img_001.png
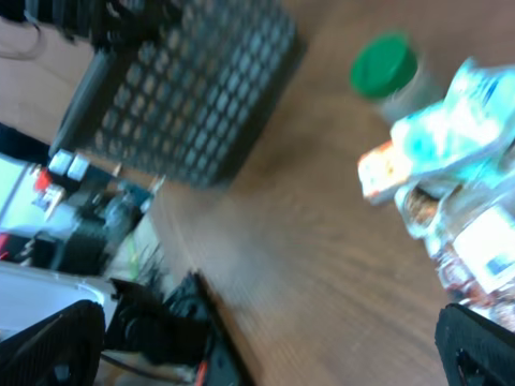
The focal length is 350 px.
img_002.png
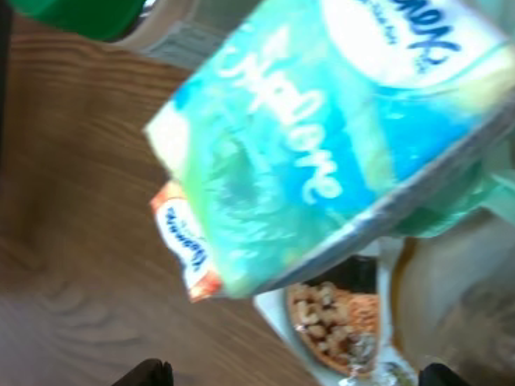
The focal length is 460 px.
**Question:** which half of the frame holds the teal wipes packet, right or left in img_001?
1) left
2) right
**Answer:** 2

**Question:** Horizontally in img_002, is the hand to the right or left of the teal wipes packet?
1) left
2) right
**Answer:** 1

